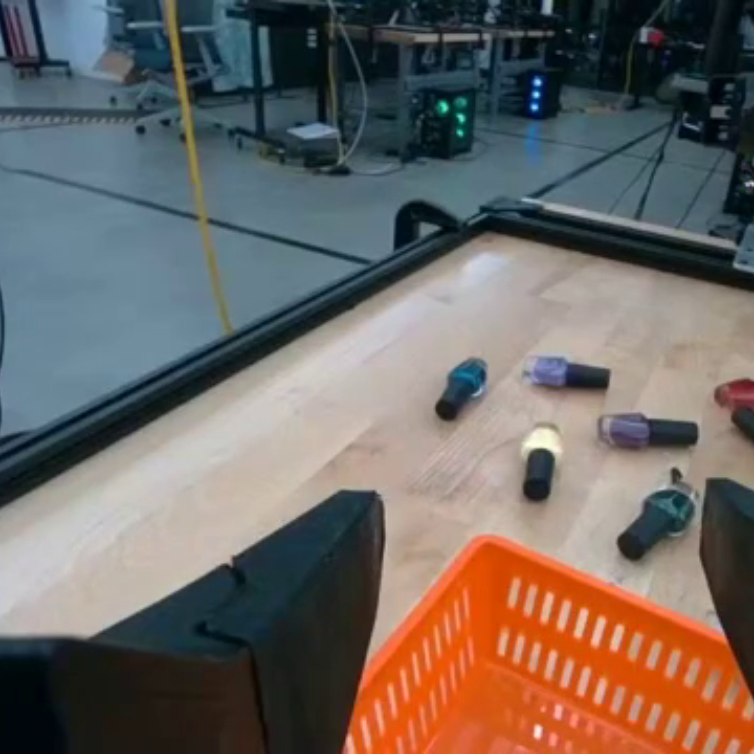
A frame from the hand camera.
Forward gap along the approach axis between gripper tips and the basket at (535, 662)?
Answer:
4.8 inches.
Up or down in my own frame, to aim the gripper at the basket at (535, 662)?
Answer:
Down.
